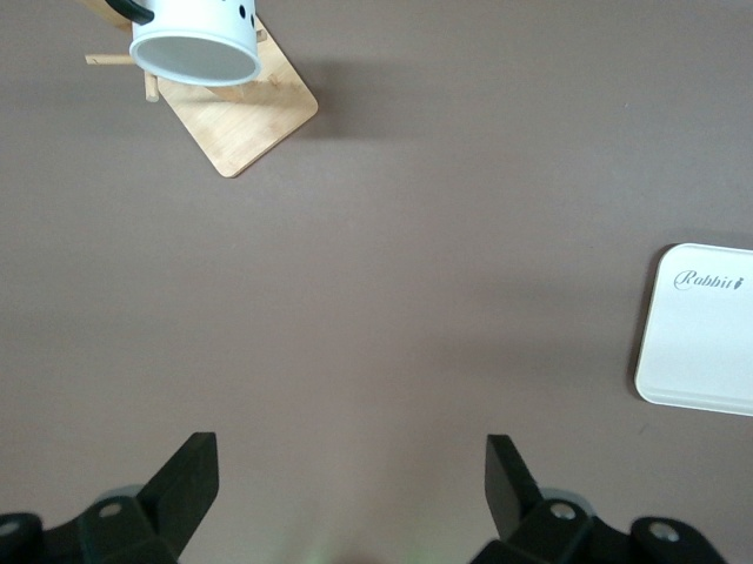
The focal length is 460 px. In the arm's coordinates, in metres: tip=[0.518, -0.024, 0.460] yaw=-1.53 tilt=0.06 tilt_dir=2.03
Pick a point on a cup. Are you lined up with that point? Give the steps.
Cup: at (194, 40)
Where the gripper would land: (392, 293)
Gap right in the picture ≈ -0.131 m
Gap up in the picture ≈ 0.223 m
Picture right, in the arm's axes = (cos(yaw), sin(yaw)) = (cos(-1.53), sin(-1.53)) = (0.041, -0.999)
Picture up, in the arm's axes = (-sin(yaw), cos(yaw)) = (0.999, 0.041)
Move = gap right · picture right + gap up · picture up = -0.131 · (0.041, -0.999) + 0.223 · (0.999, 0.041) = (0.217, 0.140) m
Target = tip + move = (0.518, -0.024) + (0.217, 0.140) = (0.735, 0.116) m
Distance to move = √(0.217² + 0.140²) = 0.258 m
Lined up (within 0.02 m)? 0.258 ≥ 0.02, so no
